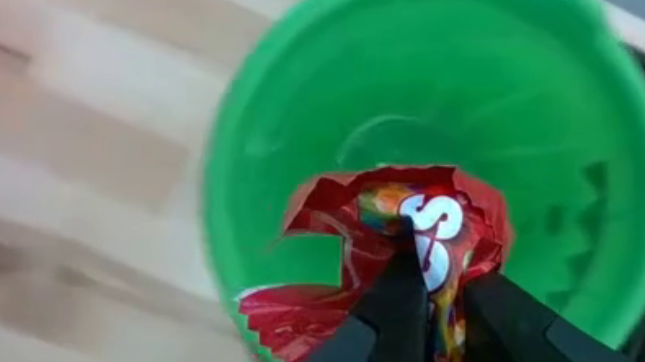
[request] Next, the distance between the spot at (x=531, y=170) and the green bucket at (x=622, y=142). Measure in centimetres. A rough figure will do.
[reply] Approximately 7 cm.
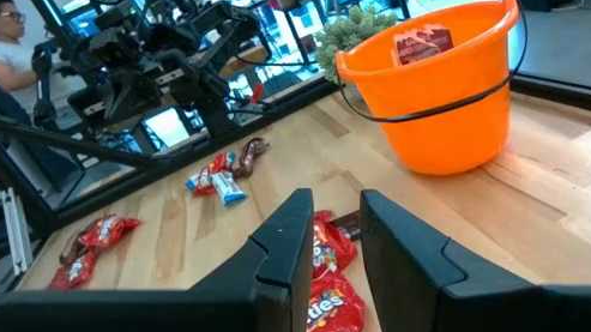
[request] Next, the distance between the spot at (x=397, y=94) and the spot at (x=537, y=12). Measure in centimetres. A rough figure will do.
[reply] Approximately 384 cm.
